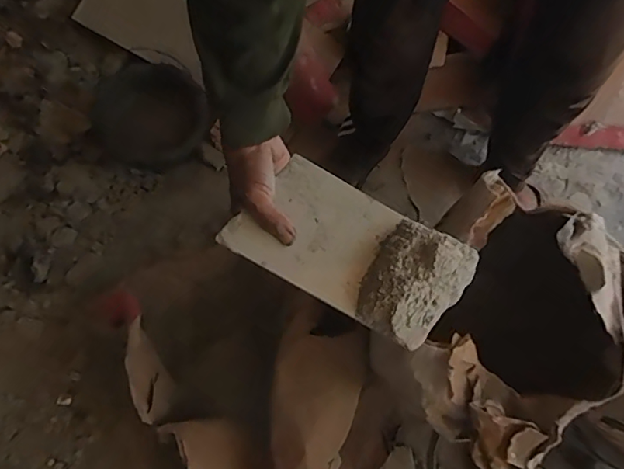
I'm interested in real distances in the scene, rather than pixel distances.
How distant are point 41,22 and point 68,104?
22.6 cm

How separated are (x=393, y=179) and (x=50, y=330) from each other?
33.89 inches

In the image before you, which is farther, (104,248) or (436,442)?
(104,248)

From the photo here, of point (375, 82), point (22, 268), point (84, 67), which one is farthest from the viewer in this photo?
point (84, 67)

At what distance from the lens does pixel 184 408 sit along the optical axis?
3.073 ft

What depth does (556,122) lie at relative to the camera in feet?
2.75

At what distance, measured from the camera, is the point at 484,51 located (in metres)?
1.16

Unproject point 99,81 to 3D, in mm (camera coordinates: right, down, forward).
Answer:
(-547, -393, 1265)

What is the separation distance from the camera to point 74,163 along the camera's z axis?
1.20 meters

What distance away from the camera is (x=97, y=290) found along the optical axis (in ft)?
3.49

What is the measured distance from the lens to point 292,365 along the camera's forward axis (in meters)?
0.78

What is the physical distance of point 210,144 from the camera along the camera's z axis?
121.0 cm

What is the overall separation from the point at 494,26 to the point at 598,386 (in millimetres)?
880

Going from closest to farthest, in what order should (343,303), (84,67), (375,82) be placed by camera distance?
1. (343,303)
2. (375,82)
3. (84,67)

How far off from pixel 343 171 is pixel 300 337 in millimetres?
502

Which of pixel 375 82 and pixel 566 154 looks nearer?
pixel 375 82

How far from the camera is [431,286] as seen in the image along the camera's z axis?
47.3 centimetres

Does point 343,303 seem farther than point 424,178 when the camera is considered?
No

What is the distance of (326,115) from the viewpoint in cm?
115.2

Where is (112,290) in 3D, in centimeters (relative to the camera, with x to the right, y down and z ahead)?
(-43.2, 12.0, 106.2)

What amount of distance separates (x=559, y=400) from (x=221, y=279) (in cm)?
75.4

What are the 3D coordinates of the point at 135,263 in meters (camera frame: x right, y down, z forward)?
(-0.392, 0.065, 1.089)

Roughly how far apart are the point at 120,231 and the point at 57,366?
32.3cm
